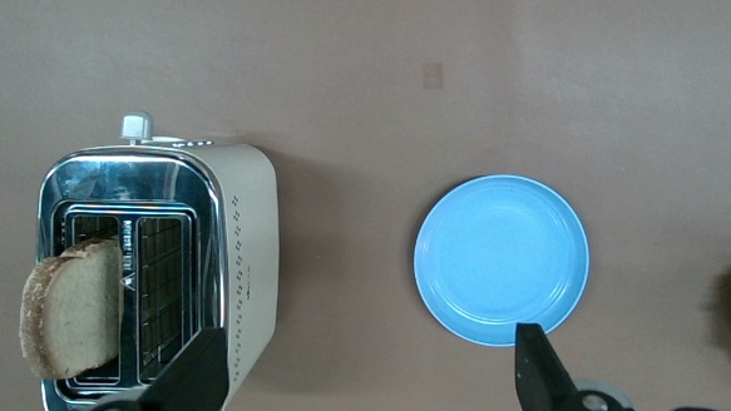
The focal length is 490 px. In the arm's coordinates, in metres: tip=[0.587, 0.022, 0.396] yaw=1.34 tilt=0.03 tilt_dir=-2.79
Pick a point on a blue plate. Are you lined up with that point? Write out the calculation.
Blue plate: pixel (503, 244)
Going straight down, the gripper lands at: (402, 180)
Offset right in the picture ~ 0.116 m
Offset up in the picture ~ -0.078 m
Picture right, in the arm's axes = (cos(yaw), sin(yaw)) = (cos(1.34), sin(1.34)) = (0.229, 0.973)
Picture up, in the arm's axes = (-sin(yaw), cos(yaw)) = (-0.973, 0.229)
Move = offset right * picture right + offset up * picture up = 0.116 * (0.229, 0.973) + (-0.078) * (-0.973, 0.229) = (0.102, 0.095) m
Target = tip + move = (0.587, 0.022) + (0.102, 0.095) = (0.689, 0.117) m
Length of the move = sqrt(0.102**2 + 0.095**2) = 0.139 m
Lined up (within 0.02 m)? 0.139 >= 0.02, so no
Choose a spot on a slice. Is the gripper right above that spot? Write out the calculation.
Slice: pixel (70, 295)
Going straight down, the gripper lands at: (402, 180)
Offset right in the picture ~ -0.251 m
Offset up in the picture ~ -0.057 m
Picture right, in the arm's axes = (cos(yaw), sin(yaw)) = (cos(1.34), sin(1.34)) = (0.229, 0.973)
Picture up, in the arm's axes = (-sin(yaw), cos(yaw)) = (-0.973, 0.229)
Move = offset right * picture right + offset up * picture up = -0.251 * (0.229, 0.973) + (-0.057) * (-0.973, 0.229) = (-0.002, -0.257) m
Target = tip + move = (0.587, 0.022) + (-0.002, -0.257) = (0.585, -0.235) m
Length of the move = sqrt((-0.002)**2 + (-0.257)**2) = 0.257 m
Lined up (within 0.02 m)? 0.257 >= 0.02, so no
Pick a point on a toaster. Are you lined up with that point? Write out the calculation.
Toaster: pixel (188, 208)
Going straight down, the gripper lands at: (402, 180)
Offset right in the picture ~ -0.168 m
Offset up in the picture ~ 0.004 m
Picture right, in the arm's axes = (cos(yaw), sin(yaw)) = (cos(1.34), sin(1.34)) = (0.229, 0.973)
Picture up, in the arm's axes = (-sin(yaw), cos(yaw)) = (-0.973, 0.229)
Move = offset right * picture right + offset up * picture up = -0.168 * (0.229, 0.973) + 0.004 * (-0.973, 0.229) = (-0.042, -0.163) m
Target = tip + move = (0.587, 0.022) + (-0.042, -0.163) = (0.545, -0.141) m
Length of the move = sqrt((-0.042)**2 + (-0.163)**2) = 0.168 m
Lined up (within 0.02 m)? 0.168 >= 0.02, so no
